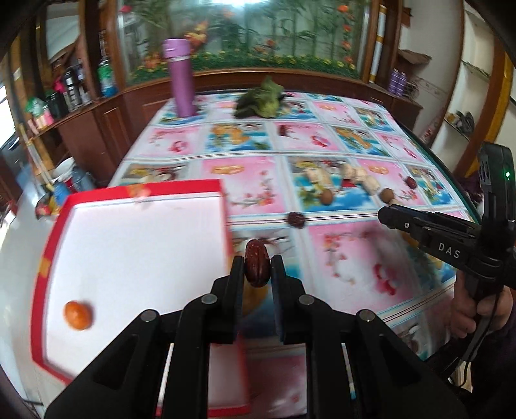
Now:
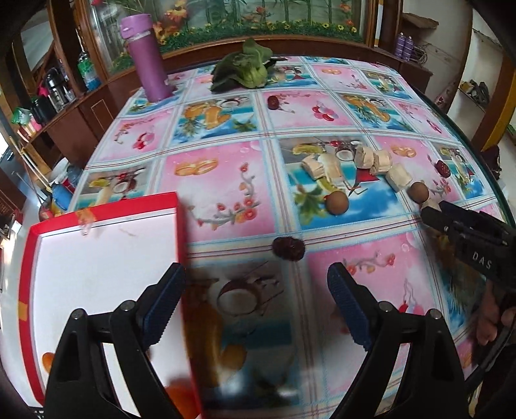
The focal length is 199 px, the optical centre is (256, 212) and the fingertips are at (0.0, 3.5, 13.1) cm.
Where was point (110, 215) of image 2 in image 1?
[162, 192]
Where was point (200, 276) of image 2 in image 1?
[234, 236]
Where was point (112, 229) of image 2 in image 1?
[158, 204]
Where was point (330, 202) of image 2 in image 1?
[322, 197]
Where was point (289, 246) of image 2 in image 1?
[298, 219]
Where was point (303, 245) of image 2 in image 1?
[305, 220]
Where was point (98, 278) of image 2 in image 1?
[144, 239]
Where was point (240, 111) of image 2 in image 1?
[257, 134]
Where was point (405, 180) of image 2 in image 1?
[375, 186]
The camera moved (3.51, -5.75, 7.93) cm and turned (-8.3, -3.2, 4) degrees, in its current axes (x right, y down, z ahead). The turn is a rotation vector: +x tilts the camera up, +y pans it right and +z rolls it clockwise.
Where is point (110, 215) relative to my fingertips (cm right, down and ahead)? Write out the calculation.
Match in image 1: (162, 192)
Lens distortion: too large to triangulate
Estimated depth ≈ 16.8 cm
Right of the camera ≈ -15.3 cm
Down from the camera ≈ 0.3 cm
From the fingertips = (right, down, depth) - fingertips = (-15.3, 0.3, 16.8) - (0.0, 3.5, 13.1) = (-15.3, -3.2, 3.7) cm
Would the fingertips close on that exact spot? no
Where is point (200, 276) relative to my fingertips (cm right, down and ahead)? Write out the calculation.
Match in image 1: (234, 236)
Lens distortion: small
With the camera's turn undone = (234, 236) rotated by (8.3, 3.2, -4) degrees = (246, 208)
Disparity in y = 208 - 276 = -68 px
Pixels from centre = 208 - 212 = -4 px
Depth = (focal length * move down - pixels from centre * move ahead) / disparity = (199 * (-5.75) - (-4) * 7.93) / (-68) = (-1144.25 - (-31.72)) / (-68) = -1112.53 / (-68) = 16.4 cm
Right of the camera ≈ -4.8 cm
Down from the camera ≈ 5.6 cm
From the fingertips = (right, down, depth) - fingertips = (-4.8, 5.6, 16.4) - (0.0, 3.5, 13.1) = (-4.8, 2.1, 3.3) cm
Would the fingertips close on that exact spot? no
